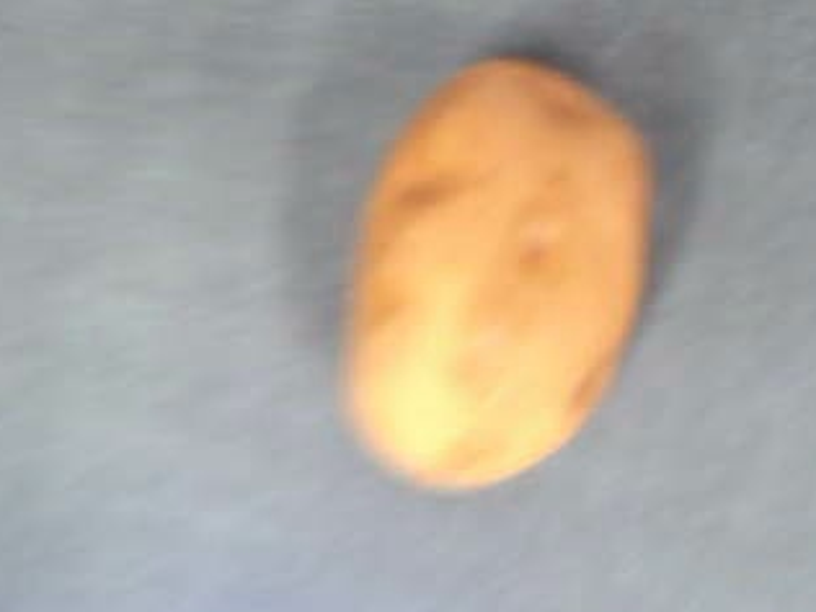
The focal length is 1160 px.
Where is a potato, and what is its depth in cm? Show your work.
Location: (497, 269)
Edges: (473, 488), (526, 60)
Size in the image = √((526 - 473)² + (488 - 60)²) = 431 px
Real size ≈ 9.7 cm
Depth = focal length · real size / size in the image = 1160 · 9.7 / 431 = 26.1 cm
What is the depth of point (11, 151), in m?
0.31
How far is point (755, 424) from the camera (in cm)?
29.7
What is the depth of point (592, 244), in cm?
25.5
